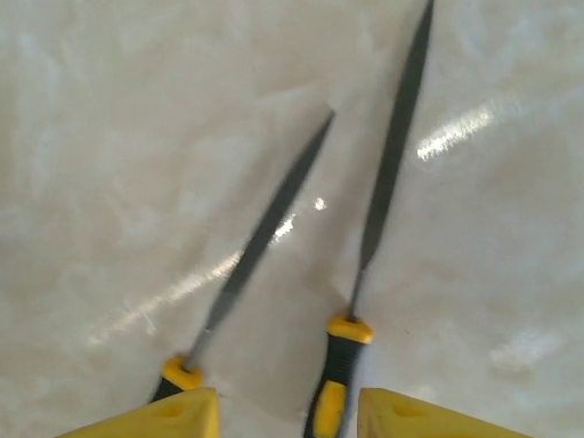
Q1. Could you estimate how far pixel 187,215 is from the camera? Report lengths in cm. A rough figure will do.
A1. 18 cm.

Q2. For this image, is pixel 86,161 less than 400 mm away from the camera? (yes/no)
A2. Yes.

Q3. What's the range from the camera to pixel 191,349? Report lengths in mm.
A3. 183 mm.

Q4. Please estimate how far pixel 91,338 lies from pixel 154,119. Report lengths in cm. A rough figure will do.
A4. 10 cm.

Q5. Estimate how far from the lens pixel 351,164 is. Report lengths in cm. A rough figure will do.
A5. 16 cm.

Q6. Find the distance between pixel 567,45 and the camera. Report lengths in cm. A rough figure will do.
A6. 15 cm.

